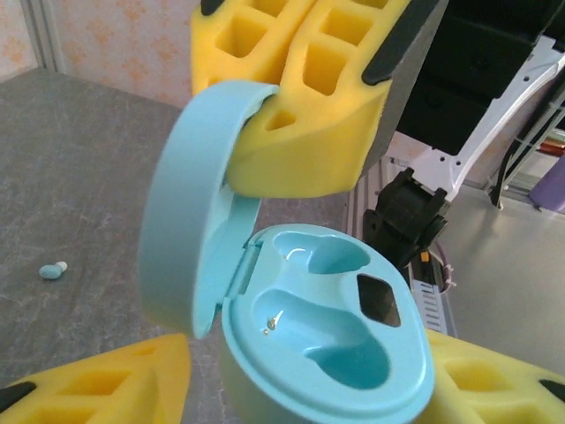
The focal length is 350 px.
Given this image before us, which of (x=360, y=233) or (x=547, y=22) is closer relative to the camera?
(x=547, y=22)

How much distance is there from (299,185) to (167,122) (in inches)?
26.27

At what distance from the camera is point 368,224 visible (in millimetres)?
580

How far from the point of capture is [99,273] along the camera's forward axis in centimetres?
41.7

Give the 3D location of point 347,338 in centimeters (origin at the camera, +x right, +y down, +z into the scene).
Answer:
(1.4, 2.6, 7.2)

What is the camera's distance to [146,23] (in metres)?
0.695

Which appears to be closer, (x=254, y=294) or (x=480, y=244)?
(x=254, y=294)

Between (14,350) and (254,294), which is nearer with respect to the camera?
(254,294)

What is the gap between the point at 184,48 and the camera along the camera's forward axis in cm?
71.0

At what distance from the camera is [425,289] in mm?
511

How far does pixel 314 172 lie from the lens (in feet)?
0.278

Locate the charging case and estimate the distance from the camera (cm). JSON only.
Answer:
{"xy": [327, 340], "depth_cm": 7.3}

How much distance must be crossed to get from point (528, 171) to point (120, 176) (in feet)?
2.855

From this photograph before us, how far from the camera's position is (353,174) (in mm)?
89

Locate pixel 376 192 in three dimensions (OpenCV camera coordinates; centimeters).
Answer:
(18.9, -4.0, 66.6)

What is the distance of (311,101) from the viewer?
0.074 metres

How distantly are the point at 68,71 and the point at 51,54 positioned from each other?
1.85 inches

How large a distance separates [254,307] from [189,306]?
0.55 inches
